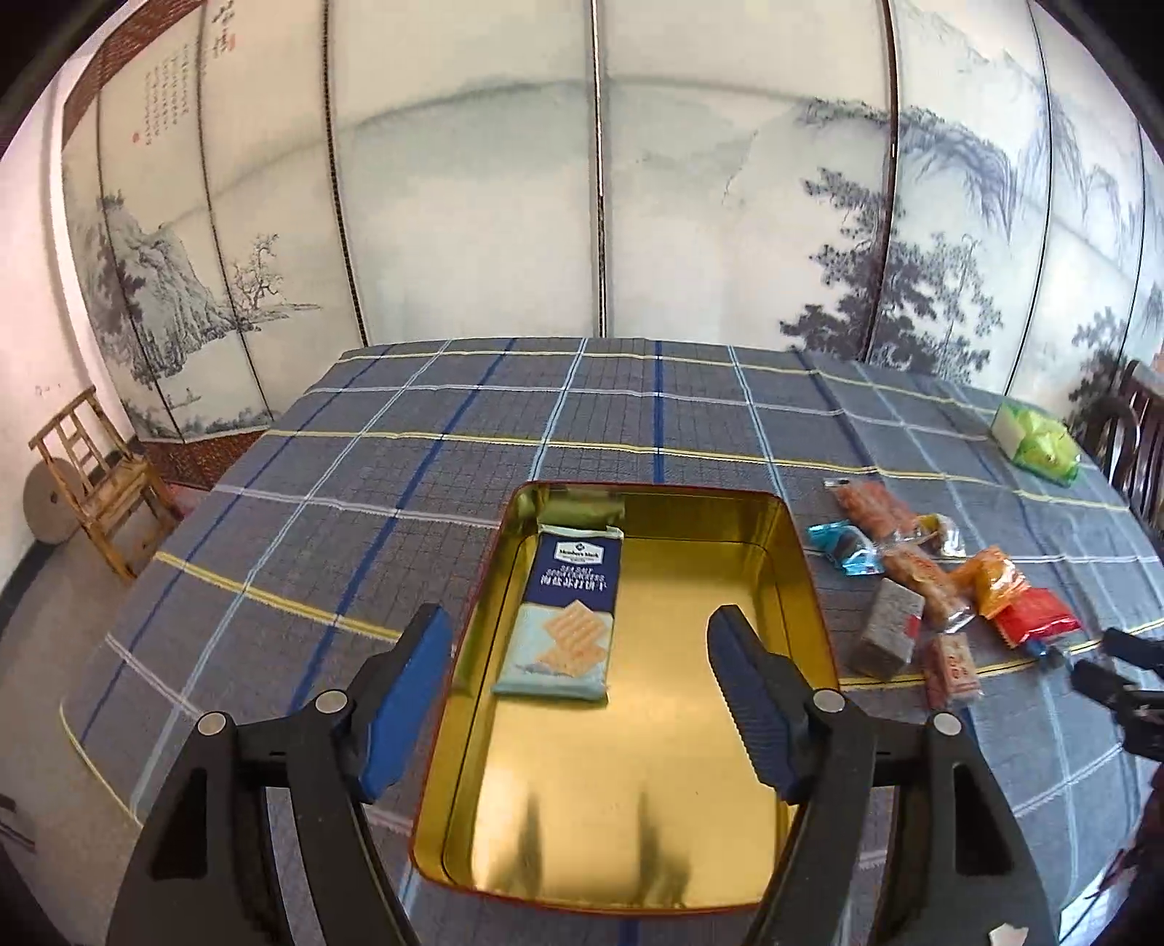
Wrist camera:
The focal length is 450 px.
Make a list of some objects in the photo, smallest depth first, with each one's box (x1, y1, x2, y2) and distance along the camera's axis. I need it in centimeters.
1. gold metal tray: [413, 483, 837, 914]; 18.1 cm
2. grey box: [850, 579, 925, 680]; 20.6 cm
3. blue cracker packet: [492, 525, 623, 701]; 23.3 cm
4. blue snack packet: [806, 520, 884, 576]; 27.1 cm

